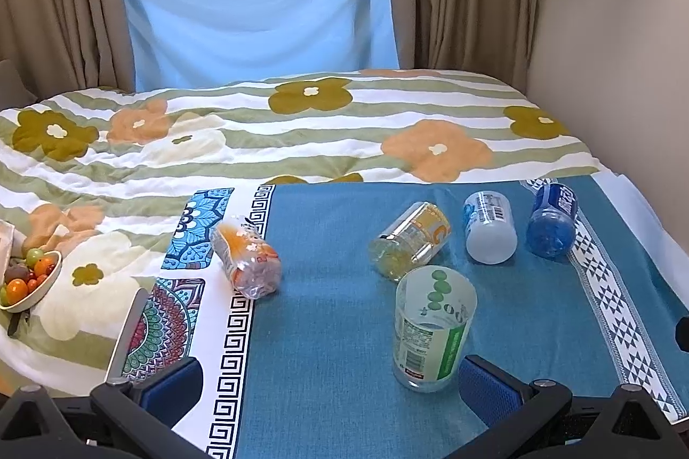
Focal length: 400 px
[request] How much is the width of the cup in centimetres?
[reply] 5.9 cm
[request] Find the depth of the cup. Give it in centimetres.
[reply] 28.3 cm
[request] how far away is the blue cloth located at (338, 326) from the cup located at (433, 329)
Give it in centimetres.
[reply] 14.9 cm
